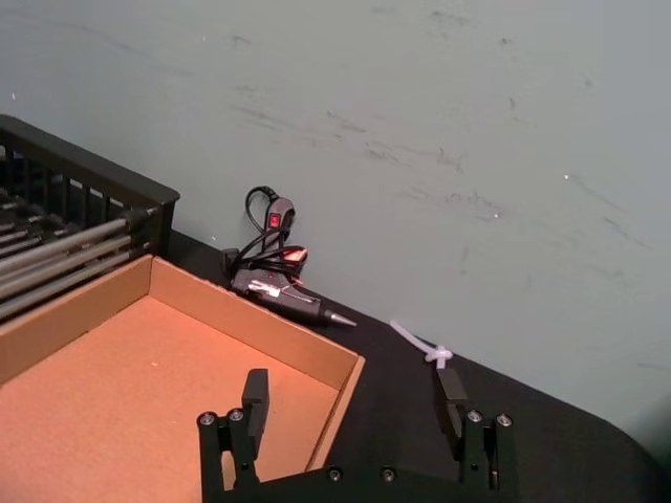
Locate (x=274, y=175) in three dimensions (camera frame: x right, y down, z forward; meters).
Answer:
(-0.064, -0.082, 0.414)

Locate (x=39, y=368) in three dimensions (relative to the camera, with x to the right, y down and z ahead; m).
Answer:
(-0.195, 0.072, 0.266)

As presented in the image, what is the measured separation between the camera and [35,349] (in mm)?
262

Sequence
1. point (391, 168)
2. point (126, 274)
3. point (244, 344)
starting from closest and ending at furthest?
point (126, 274) → point (244, 344) → point (391, 168)

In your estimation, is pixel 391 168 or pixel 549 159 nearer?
pixel 549 159

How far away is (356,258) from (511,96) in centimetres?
19.8

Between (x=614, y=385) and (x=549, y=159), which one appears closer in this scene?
(x=549, y=159)

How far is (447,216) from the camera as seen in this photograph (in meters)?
0.38

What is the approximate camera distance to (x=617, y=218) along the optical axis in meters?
0.33

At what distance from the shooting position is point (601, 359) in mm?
384

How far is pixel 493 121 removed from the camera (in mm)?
335

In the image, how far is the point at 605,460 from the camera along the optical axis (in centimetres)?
35.8

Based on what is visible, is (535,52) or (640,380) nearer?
(535,52)

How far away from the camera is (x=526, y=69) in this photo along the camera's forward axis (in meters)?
0.32

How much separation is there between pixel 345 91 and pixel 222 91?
125 mm

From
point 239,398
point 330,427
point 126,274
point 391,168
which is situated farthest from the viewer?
point 391,168

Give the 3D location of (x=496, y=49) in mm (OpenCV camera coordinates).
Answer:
(122, -161, 317)

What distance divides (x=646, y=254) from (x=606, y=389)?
0.14 metres

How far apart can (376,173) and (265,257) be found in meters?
0.13

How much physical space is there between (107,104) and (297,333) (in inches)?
13.40

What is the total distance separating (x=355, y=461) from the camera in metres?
0.28

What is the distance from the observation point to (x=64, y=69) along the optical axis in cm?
45.2

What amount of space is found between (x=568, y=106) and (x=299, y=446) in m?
0.32
